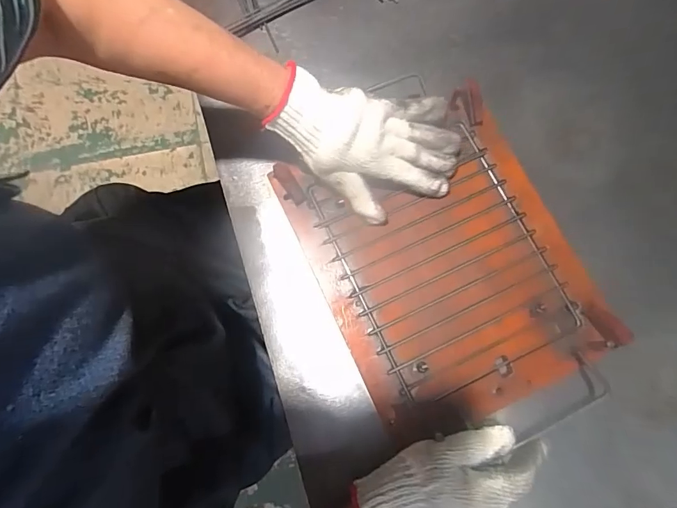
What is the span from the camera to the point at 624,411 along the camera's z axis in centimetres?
40.9

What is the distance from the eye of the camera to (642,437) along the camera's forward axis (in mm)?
403

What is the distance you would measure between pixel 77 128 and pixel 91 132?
0.042 m

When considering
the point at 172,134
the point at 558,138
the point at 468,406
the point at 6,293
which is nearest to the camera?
the point at 6,293

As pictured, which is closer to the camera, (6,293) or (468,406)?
(6,293)

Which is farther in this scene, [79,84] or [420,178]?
[79,84]

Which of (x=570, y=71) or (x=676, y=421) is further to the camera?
(x=570, y=71)

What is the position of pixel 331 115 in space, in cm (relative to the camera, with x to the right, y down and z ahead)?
(-0.7, -12.5, 38.3)

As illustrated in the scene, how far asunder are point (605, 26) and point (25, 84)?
1444 mm

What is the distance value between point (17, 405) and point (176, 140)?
1.143 metres

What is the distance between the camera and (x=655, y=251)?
1.460 feet

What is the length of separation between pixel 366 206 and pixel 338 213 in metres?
0.031

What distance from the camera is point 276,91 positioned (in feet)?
1.179

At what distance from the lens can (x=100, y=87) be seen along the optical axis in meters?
1.244

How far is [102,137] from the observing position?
120.2cm

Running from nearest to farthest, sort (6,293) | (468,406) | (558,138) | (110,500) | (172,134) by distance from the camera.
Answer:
(6,293) < (110,500) < (468,406) < (558,138) < (172,134)

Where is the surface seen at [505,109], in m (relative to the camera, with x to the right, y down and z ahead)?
(0.189, -0.164, 0.480)

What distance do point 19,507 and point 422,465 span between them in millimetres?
265

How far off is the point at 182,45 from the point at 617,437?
0.513 metres

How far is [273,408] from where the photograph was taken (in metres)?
0.543

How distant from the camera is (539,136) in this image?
1.568 ft

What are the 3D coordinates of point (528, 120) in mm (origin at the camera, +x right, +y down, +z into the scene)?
(214, -151, 479)

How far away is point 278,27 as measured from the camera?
0.497 meters
